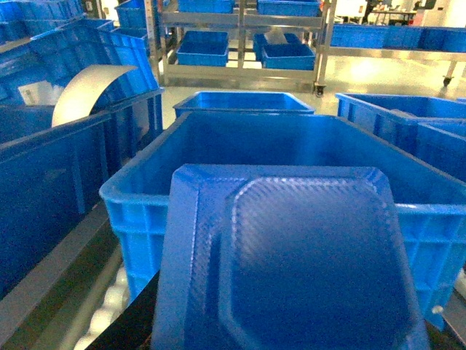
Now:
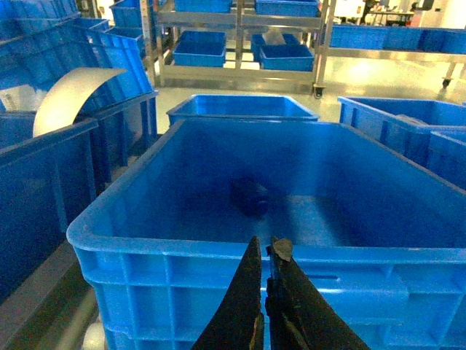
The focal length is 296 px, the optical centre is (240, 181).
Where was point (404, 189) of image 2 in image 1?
[387, 170]
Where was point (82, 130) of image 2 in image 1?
[97, 121]
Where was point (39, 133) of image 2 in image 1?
[58, 123]
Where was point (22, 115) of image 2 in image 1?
[41, 109]
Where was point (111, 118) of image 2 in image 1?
[122, 112]
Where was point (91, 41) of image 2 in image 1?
[103, 41]
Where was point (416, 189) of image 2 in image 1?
[396, 169]
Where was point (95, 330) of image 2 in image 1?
[114, 291]
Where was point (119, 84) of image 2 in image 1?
[129, 81]
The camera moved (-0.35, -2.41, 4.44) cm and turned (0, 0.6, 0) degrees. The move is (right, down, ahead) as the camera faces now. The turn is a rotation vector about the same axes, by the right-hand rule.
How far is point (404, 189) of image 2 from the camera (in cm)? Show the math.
Same point in image 1: (387, 170)
Lens distortion: small
Corrected for the turn = (387, 170) rotated by (0, -0.6, 0) degrees = (383, 170)
Disparity in x = 383 - 404 = -21 px
Pixels from centre = 383 - 240 = 143 px
Depth = (focal length * move right - pixels from centre * move ahead) / disparity = (296 * (-0.35) - 143 * 4.44) / (-21) = (-103.6 - 634.92) / (-21) = -738.52 / (-21) = 35.2 cm
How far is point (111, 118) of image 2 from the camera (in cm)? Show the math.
Same point in image 1: (122, 112)
Lens distortion: small
Corrected for the turn = (122, 112) rotated by (0, -0.6, 0) degrees = (118, 112)
Disparity in x = 118 - 111 = 7 px, too small to triangulate
Depth by eye: about 63.9 cm
